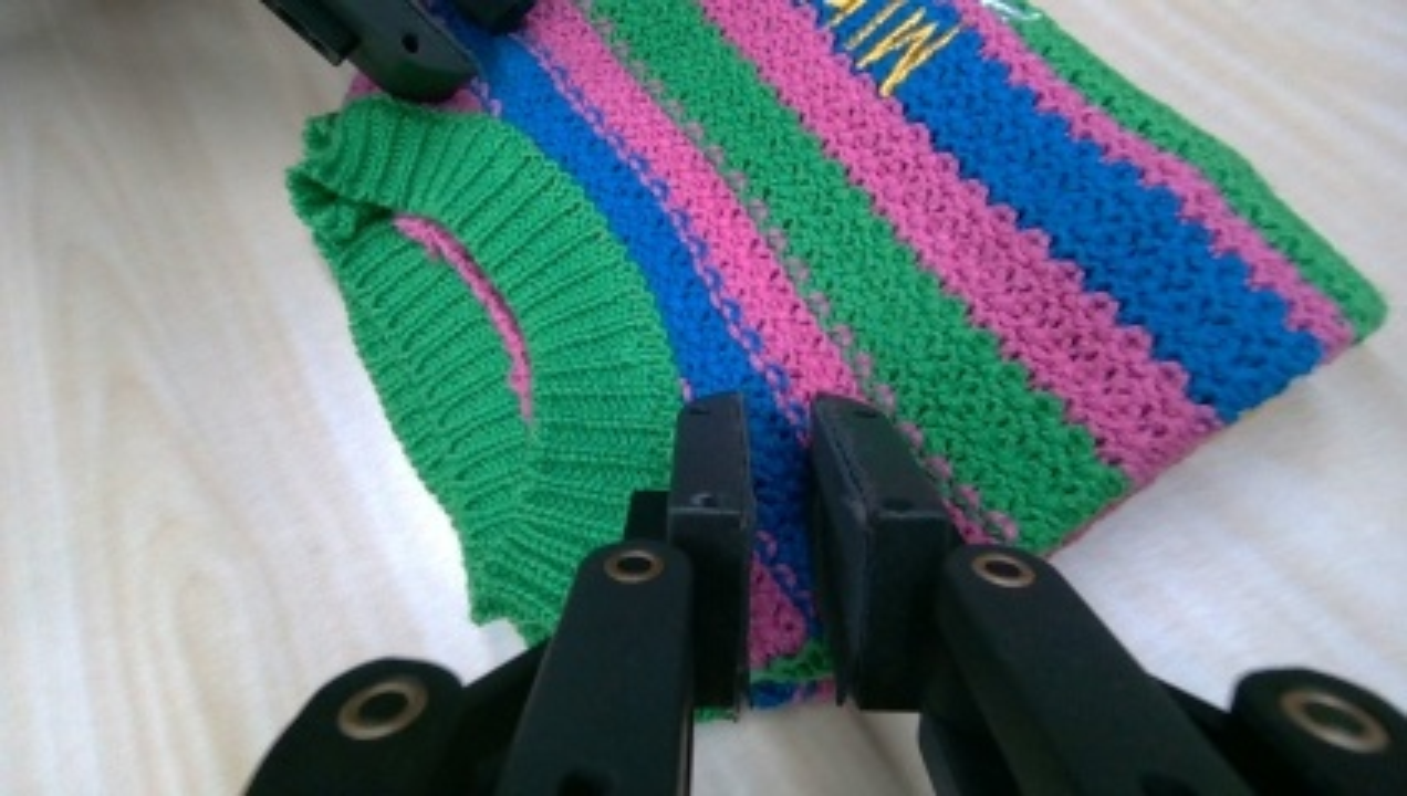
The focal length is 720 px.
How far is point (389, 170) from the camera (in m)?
0.136
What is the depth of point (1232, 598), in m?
0.103
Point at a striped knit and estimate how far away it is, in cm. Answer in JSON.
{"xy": [784, 200], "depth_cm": 10.5}
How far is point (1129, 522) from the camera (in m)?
0.109
